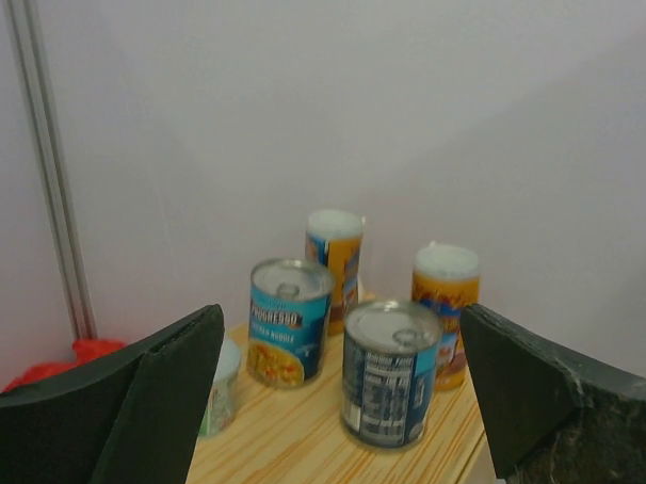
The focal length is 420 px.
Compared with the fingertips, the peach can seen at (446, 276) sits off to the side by 0.10 meters to the right.
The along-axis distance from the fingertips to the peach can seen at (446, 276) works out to 0.16 meters.
